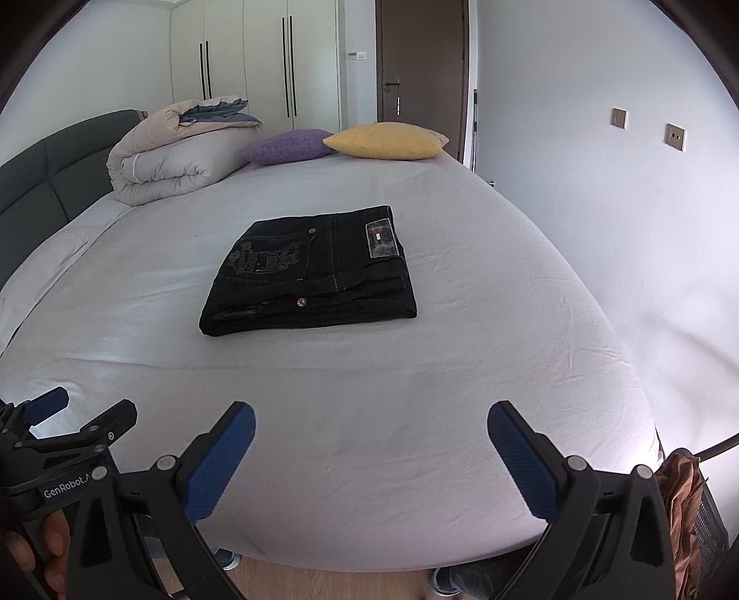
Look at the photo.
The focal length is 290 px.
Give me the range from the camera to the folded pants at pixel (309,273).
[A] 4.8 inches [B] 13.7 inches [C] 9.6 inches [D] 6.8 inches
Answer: B
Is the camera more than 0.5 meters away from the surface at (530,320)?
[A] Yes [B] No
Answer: B
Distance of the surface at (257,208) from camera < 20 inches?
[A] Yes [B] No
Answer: B
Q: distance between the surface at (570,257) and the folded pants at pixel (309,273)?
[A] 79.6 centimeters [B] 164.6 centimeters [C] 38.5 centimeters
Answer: B
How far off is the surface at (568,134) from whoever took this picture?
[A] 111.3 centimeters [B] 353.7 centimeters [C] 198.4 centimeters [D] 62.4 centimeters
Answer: A
